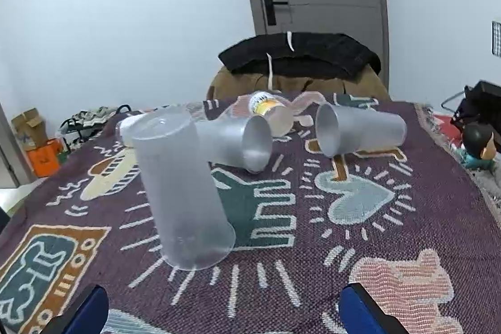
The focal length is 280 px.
Operator: Any idea how wide the frosted translucent cup seen at (x=196, y=233) is, in cm?
Robot: 6.5 cm
Operator: Please estimate the real-world length of the frosted translucent cup seen at (x=196, y=233), taking its longest visible dimension. Report lengths in cm.
Robot: 16.8 cm
